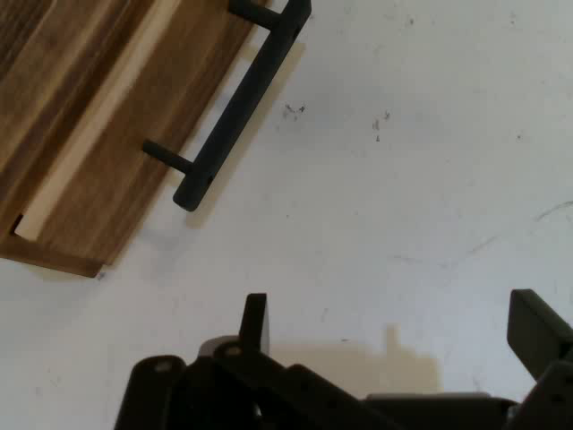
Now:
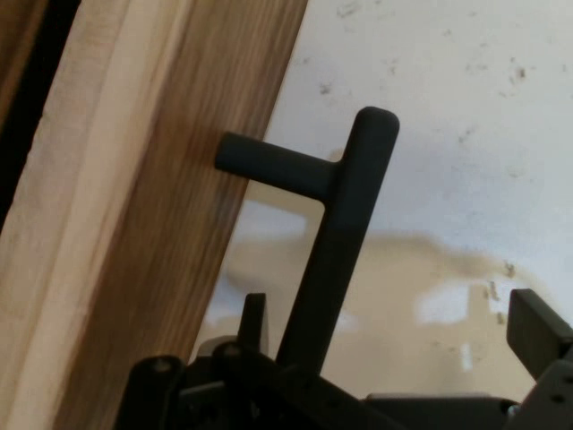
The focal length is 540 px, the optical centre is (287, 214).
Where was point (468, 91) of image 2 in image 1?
[384, 27]
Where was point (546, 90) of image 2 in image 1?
[422, 31]
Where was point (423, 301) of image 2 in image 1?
[340, 126]
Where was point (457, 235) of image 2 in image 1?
[364, 96]
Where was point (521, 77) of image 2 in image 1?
[411, 23]
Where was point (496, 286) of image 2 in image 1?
[378, 122]
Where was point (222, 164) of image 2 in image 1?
[251, 16]
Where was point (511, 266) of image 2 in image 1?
[387, 113]
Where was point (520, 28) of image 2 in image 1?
[416, 0]
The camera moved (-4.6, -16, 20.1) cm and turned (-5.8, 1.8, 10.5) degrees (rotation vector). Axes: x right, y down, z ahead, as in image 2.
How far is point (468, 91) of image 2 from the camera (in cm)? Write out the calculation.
Match in image 1: (384, 27)
Lens distortion: small
With the camera's turn undone = (384, 27) rotated by (5.8, -1.8, -10.5) degrees = (328, -49)
Shift in x = 328 - 468 = -140 px
Pixels from centre = 328 - 287 = 41 px
Depth = (focal length × move right - pixels from centre × move ahead) / shift = (540 × (-4.6) - 41 × 20.1) / (-140) = (-2484 - 824.1) / (-140) = -3308.1 / (-140) = 23.6 cm
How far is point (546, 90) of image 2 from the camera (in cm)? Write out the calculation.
Match in image 1: (422, 31)
Lens distortion: small
With the camera's turn undone = (422, 31) rotated by (5.8, -1.8, -10.5) degrees = (368, -52)
Shift in x = 368 - 546 = -178 px
Pixels from centre = 368 - 287 = 81 px
Depth = (focal length × move right - pixels from centre × move ahead) / shift = (540 × (-4.6) - 81 × 20.1) / (-178) = (-2484 - 1628.1) / (-178) = -4112.1 / (-178) = 23.1 cm
